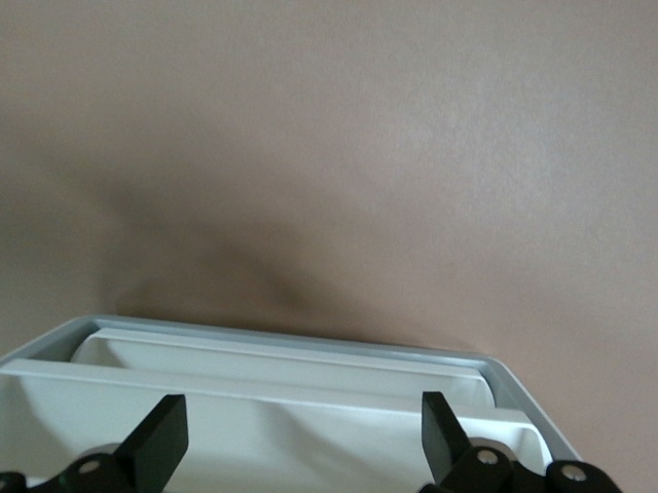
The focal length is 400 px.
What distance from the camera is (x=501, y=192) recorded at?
0.246 meters

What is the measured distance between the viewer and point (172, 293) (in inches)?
10.79

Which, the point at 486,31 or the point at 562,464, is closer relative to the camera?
the point at 562,464

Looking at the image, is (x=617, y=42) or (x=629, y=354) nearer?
(x=617, y=42)

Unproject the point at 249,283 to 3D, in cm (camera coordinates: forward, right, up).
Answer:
(26.9, -5.6, -2.2)

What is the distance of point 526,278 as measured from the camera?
0.846ft

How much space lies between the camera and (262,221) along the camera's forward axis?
0.259 meters

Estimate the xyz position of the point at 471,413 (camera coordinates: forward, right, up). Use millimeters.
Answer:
(189, 66, -77)

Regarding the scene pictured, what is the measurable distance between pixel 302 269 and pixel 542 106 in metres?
0.177

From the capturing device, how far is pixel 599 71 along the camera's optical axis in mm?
228

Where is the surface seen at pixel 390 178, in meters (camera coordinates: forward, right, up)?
(0.248, 0.036, 0.045)

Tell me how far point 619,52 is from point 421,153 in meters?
0.123

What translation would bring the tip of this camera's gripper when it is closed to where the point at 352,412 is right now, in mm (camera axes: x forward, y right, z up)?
(20, 20, -13)

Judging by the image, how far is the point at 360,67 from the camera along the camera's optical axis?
23.4 centimetres

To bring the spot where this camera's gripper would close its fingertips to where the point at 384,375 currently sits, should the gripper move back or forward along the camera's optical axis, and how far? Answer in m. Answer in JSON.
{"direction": "forward", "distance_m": 0.082}

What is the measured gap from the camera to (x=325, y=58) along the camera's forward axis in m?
0.234

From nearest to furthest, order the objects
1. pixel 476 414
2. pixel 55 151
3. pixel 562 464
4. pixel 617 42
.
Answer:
1. pixel 562 464
2. pixel 476 414
3. pixel 617 42
4. pixel 55 151

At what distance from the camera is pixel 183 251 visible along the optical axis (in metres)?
0.267

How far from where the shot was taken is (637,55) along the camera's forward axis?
225 millimetres

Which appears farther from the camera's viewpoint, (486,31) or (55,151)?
(55,151)

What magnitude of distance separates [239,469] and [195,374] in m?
0.072

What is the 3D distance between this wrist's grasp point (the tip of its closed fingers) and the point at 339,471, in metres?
0.052

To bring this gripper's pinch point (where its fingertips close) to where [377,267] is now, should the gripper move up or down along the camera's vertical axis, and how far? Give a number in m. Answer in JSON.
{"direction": "up", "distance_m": 0.051}

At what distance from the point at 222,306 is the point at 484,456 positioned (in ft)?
0.679

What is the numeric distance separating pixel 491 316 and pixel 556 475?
0.179m

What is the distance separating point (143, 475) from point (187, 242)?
171 millimetres

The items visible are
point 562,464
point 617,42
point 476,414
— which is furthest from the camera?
point 617,42
